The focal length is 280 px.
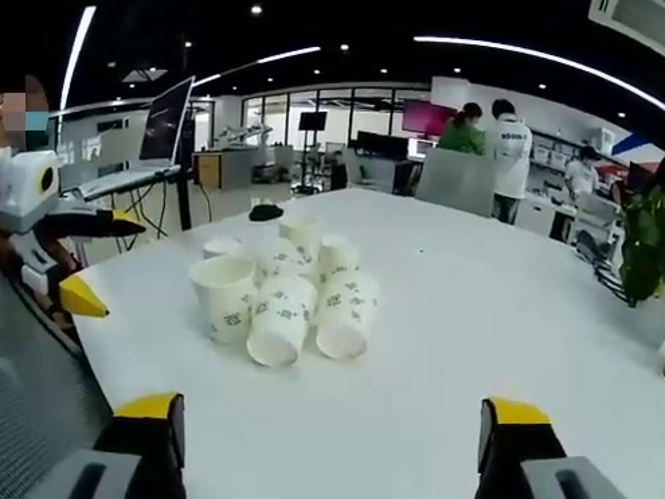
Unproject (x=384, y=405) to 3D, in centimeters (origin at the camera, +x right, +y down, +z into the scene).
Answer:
(5.0, 14.7, 23.5)

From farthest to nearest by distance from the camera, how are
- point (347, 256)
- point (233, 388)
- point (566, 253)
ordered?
point (566, 253), point (347, 256), point (233, 388)

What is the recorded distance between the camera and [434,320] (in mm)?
369

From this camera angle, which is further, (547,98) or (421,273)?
(547,98)

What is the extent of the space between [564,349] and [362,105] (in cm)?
589.9

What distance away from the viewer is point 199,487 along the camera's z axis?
0.14 metres

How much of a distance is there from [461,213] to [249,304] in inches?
39.03

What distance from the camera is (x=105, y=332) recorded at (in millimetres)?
276

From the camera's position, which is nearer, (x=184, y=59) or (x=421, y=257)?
(x=421, y=257)

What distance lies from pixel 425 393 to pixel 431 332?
0.356 feet

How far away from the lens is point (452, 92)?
434.4 cm

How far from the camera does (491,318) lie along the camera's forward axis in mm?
378

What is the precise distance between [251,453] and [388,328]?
0.750 feet

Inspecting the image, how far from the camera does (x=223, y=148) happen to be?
486.1 centimetres

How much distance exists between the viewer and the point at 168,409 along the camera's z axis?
0.08 metres

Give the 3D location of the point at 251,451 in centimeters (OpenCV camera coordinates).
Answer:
(-6.5, 16.1, 17.8)

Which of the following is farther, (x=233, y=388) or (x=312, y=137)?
(x=312, y=137)

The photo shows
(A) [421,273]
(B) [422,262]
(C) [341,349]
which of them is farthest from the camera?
(B) [422,262]

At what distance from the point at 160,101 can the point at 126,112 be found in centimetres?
556.2

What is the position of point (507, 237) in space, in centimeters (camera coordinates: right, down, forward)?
(57.6, -4.7, 80.7)

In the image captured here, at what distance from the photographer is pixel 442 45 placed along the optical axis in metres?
3.32

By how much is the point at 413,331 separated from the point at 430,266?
223mm

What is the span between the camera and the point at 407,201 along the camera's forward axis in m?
1.17
